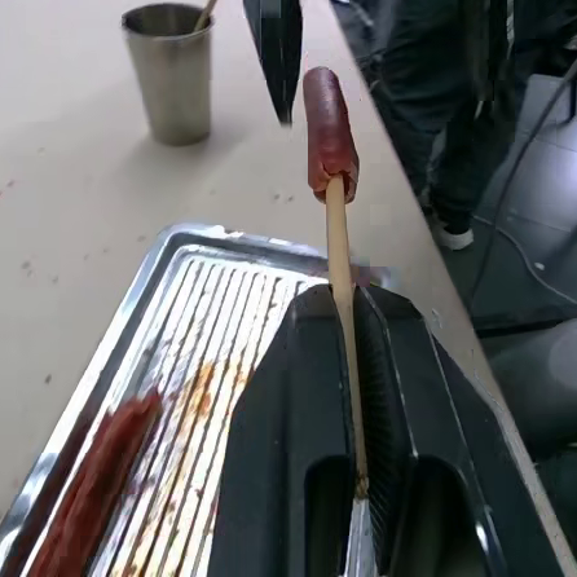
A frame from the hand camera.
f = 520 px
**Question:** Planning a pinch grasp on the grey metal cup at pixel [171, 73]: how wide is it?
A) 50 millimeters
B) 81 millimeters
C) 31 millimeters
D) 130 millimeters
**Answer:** A

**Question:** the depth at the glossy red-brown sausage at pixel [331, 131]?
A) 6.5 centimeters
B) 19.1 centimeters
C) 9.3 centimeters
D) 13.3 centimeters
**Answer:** D

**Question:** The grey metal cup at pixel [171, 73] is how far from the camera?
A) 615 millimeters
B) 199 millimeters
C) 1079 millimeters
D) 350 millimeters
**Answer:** D

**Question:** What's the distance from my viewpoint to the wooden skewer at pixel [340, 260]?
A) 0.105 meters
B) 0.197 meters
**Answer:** A

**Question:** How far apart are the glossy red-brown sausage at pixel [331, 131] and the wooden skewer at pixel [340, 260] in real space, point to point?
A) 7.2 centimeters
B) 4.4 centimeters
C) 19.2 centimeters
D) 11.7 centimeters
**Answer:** B

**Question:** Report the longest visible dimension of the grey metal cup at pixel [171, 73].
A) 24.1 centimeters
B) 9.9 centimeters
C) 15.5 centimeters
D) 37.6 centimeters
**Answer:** B

